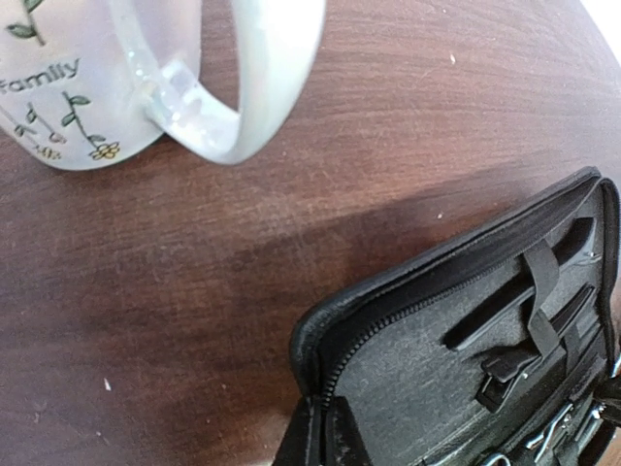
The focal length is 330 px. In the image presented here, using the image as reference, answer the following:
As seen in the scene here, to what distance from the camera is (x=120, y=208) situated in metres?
0.109

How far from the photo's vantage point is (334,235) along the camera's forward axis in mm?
132

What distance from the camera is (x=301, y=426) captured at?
0.240ft

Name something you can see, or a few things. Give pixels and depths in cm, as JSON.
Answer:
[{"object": "white patterned mug", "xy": [88, 87], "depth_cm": 6.3}]

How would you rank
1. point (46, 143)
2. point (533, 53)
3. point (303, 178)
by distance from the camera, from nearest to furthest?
1. point (46, 143)
2. point (303, 178)
3. point (533, 53)

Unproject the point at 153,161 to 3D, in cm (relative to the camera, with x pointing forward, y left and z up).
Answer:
(11.6, 6.5, 3.2)

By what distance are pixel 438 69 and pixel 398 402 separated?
0.181 meters

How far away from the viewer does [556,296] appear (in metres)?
0.152

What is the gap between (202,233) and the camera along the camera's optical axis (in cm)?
11.7

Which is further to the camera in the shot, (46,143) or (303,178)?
(303,178)

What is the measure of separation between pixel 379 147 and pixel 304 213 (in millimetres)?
50

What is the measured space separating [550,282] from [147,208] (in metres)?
0.182

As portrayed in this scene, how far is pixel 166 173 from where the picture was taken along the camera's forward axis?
0.116 metres

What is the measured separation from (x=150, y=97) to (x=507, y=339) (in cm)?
17.4

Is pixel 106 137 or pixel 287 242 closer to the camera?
pixel 106 137

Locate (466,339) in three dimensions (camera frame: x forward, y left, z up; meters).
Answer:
(0.122, -0.061, -0.040)

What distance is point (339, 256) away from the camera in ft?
0.428

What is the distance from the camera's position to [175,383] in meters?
0.104
